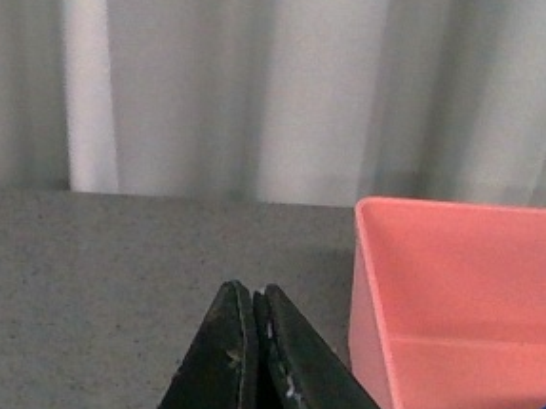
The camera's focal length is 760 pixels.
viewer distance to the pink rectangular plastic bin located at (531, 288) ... 21 inches
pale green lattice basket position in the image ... pale green lattice basket not visible
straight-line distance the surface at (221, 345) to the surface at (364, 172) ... 23 inches
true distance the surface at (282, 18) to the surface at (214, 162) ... 6 inches
